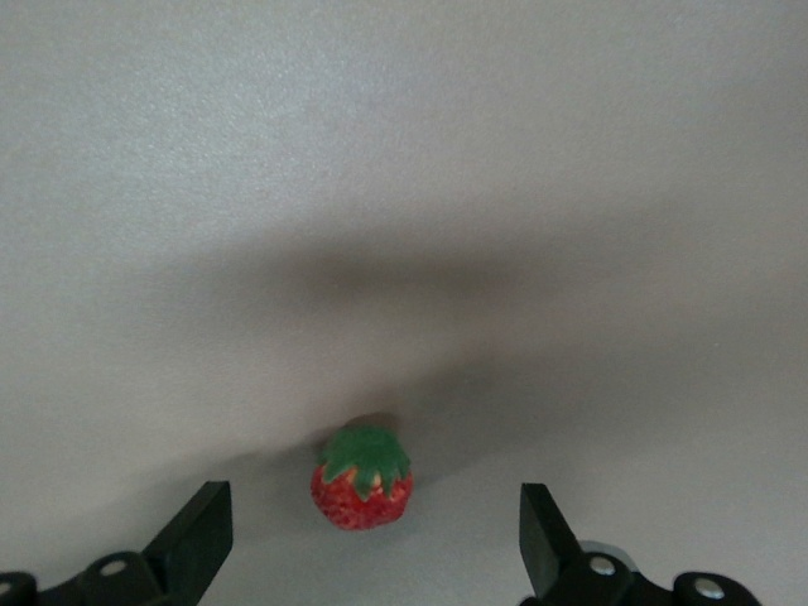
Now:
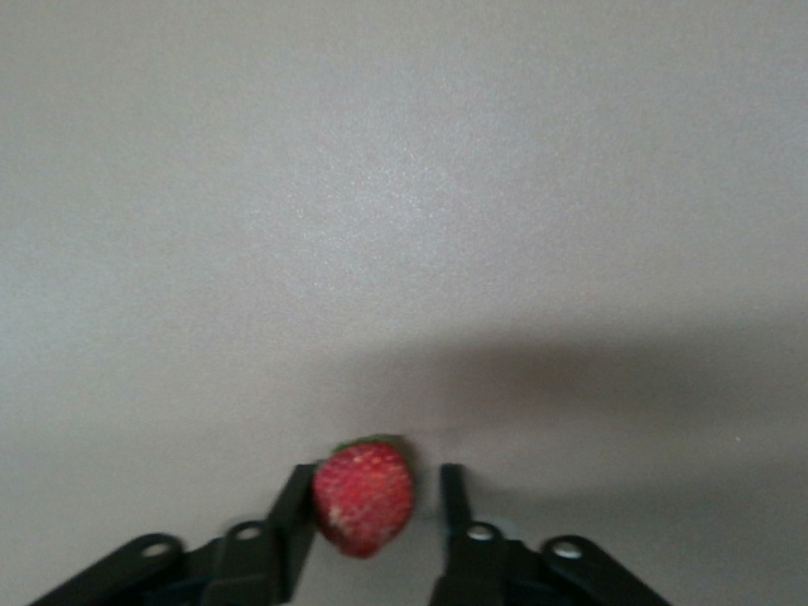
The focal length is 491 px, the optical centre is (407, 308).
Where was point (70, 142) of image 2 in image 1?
[18, 94]
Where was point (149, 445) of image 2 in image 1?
[187, 436]
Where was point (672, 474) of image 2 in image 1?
[670, 380]
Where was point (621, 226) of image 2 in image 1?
[637, 178]
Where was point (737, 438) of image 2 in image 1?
[715, 345]
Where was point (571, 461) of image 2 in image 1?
[597, 382]
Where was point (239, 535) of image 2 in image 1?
on the gripper
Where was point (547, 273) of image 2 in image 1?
[577, 223]
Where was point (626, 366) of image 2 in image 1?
[639, 299]
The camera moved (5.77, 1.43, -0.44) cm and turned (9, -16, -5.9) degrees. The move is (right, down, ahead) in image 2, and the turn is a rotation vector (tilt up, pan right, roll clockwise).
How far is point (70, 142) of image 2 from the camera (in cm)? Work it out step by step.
Same point in image 1: (18, 94)
Lens distortion: small
With the camera's turn undone = (18, 94) rotated by (-9, 16, 5.9) degrees = (233, 180)
Disparity in x = 233 - 70 = 163 px
Pixels from centre = 233 - 407 = -174 px
Depth = (focal length * move right - pixels from centre * move ahead) / disparity = (491 * 5.77 - (-174) * (-0.44)) / 163 = (2833.07 - 76.56) / 163 = 2756.51 / 163 = 16.9 cm
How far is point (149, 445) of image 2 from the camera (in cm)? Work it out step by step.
Same point in image 1: (187, 436)
Lens distortion: small
With the camera's turn undone = (187, 436) rotated by (-9, 16, 5.9) degrees = (315, 492)
Disparity in x = 315 - 149 = 166 px
Pixels from centre = 315 - 407 = -92 px
Depth = (focal length * move right - pixels from centre * move ahead) / disparity = (491 * 5.77 - (-92) * (-0.44)) / 166 = (2833.07 - 40.48) / 166 = 2792.59 / 166 = 16.8 cm
